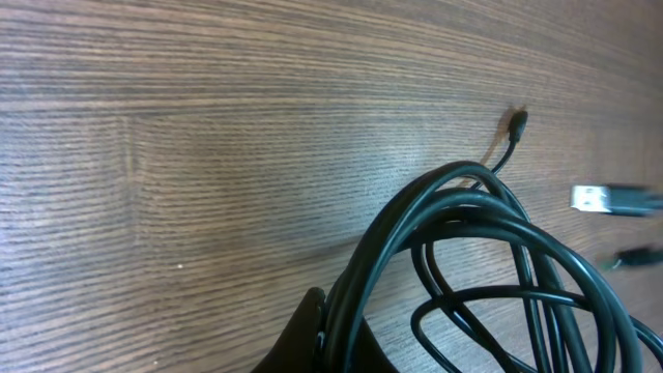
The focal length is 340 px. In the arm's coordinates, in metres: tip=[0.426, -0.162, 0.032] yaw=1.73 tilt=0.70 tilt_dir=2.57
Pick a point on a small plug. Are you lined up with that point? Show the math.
Small plug: at (518, 122)
Where the gripper would land, going straight down: (273, 274)
Error right in the picture ≈ 0.164 m
Error up in the picture ≈ 0.082 m
Picture right, in the arm's axes = (cos(yaw), sin(yaw)) = (cos(1.73), sin(1.73)) = (-0.159, 0.987)
Picture up, in the arm's axes = (-sin(yaw), cos(yaw)) = (-0.987, -0.159)
Move = error right · picture right + error up · picture up = 0.164 · (-0.159, 0.987) + 0.082 · (-0.987, -0.159) = (-0.107, 0.149) m
New position = tip + move = (0.426, -0.162) + (-0.107, 0.149) = (0.319, -0.013) m
Distance to move = √((-0.107)² + 0.149²) = 0.183 m
Lined up (within 0.02 m)? 0.183 ≥ 0.02, so no
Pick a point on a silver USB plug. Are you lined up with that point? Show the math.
Silver USB plug: at (595, 199)
Where the gripper would land, going straight down: (273, 274)
Error right in the picture ≈ 0.281 m
Error up in the picture ≈ 0.034 m
Picture right, in the arm's axes = (cos(yaw), sin(yaw)) = (cos(1.73), sin(1.73)) = (-0.159, 0.987)
Picture up, in the arm's axes = (-sin(yaw), cos(yaw)) = (-0.987, -0.159)
Move = error right · picture right + error up · picture up = 0.281 · (-0.159, 0.987) + 0.034 · (-0.987, -0.159) = (-0.078, 0.272) m
New position = tip + move = (0.426, -0.162) + (-0.078, 0.272) = (0.348, 0.110) m
Distance to move = √((-0.078)² + 0.272²) = 0.283 m
Lined up (within 0.02 m)? 0.283 ≥ 0.02, so no
